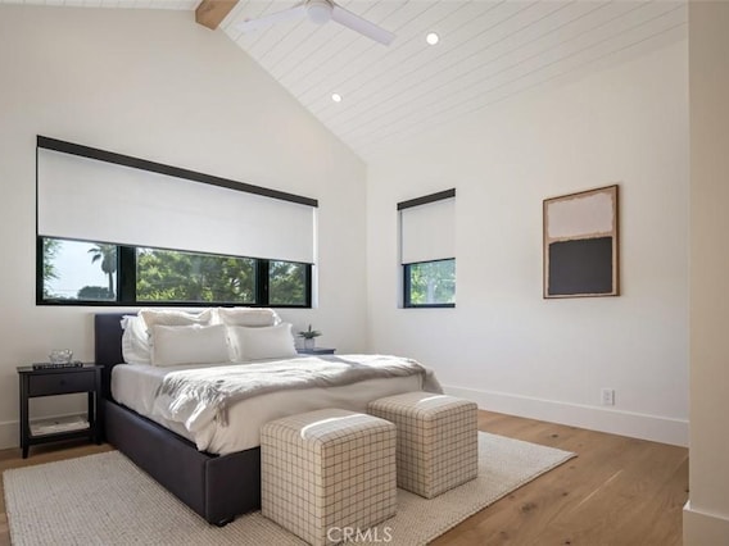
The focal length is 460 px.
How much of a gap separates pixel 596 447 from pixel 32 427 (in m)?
3.85

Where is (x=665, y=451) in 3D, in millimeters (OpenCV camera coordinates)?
(1987, 1184, 3088)

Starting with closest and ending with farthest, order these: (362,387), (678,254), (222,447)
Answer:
(222,447)
(362,387)
(678,254)

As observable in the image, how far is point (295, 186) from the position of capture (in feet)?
16.7

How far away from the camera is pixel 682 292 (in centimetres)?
324

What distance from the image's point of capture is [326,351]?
15.2 ft

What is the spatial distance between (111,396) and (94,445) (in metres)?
0.37

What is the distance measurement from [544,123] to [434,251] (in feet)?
5.34

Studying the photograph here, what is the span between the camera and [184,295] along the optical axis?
417cm

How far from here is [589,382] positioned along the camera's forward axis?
12.1ft

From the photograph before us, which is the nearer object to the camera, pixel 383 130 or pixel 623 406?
pixel 623 406

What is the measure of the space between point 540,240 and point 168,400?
3.16m

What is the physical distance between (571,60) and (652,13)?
61 centimetres

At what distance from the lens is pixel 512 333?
419 cm

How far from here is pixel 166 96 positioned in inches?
159

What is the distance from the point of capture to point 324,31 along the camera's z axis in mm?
4087

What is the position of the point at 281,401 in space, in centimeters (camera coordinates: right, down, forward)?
(-41, 63, 225)

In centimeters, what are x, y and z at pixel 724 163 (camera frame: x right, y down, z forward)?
(136, -41, 177)

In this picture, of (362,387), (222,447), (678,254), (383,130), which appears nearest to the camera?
(222,447)

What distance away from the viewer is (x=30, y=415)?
3.23 meters

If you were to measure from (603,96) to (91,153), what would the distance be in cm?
403

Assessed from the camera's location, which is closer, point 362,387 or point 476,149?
point 362,387

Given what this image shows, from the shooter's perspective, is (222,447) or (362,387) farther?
(362,387)
